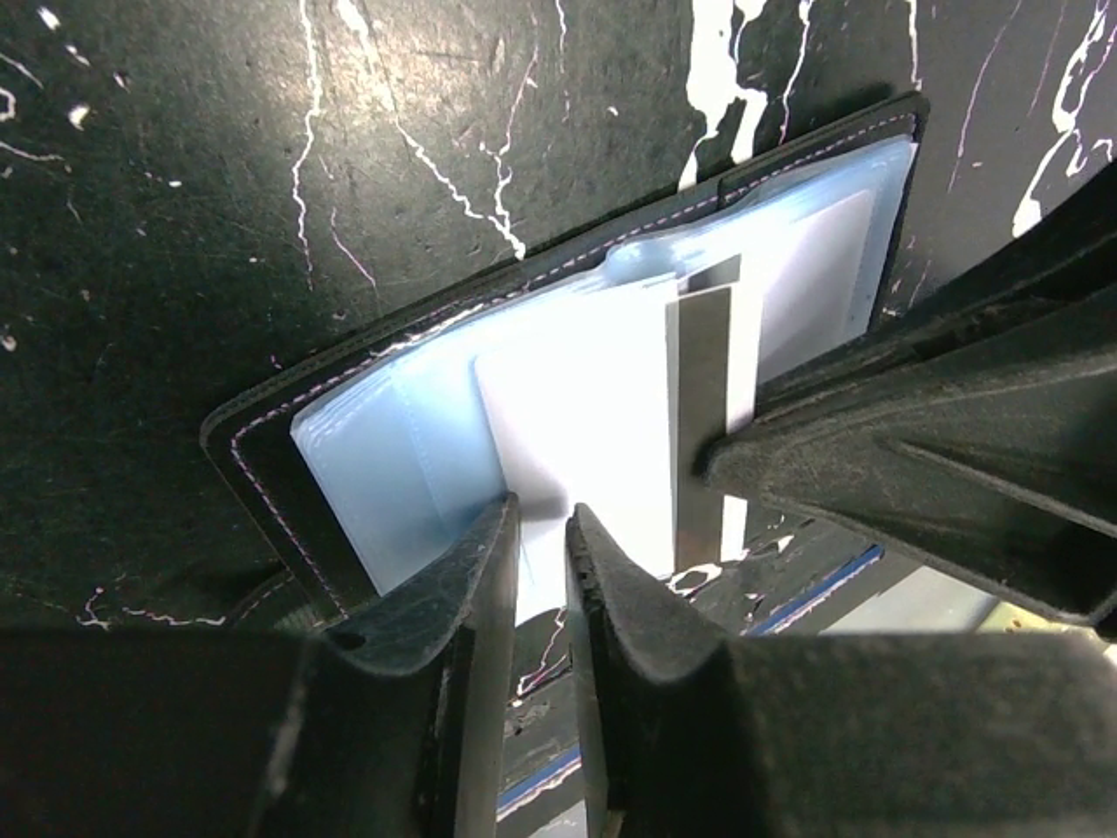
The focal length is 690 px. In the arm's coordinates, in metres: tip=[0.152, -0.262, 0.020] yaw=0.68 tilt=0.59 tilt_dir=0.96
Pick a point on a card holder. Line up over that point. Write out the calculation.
Card holder: at (246, 435)
Where the gripper would land: (537, 510)
Error right in the picture ≈ -0.049 m
Error up in the picture ≈ 0.041 m
Picture right, in the arm's axes = (cos(yaw), sin(yaw)) = (cos(0.68), sin(0.68)) = (0.778, 0.629)
Picture up, in the arm's axes = (-sin(yaw), cos(yaw)) = (-0.629, 0.778)
Move = error right × picture right + error up × picture up = -0.049 × (0.778, 0.629) + 0.041 × (-0.629, 0.778) = (-0.064, 0.001) m
New position = tip + move = (0.152, -0.262) + (-0.064, 0.001) = (0.088, -0.261) m
Length of the move = √((-0.064)² + 0.001²) = 0.064 m
Lined up before the move (within 0.02 m)? 0.064 ≥ 0.02, so no
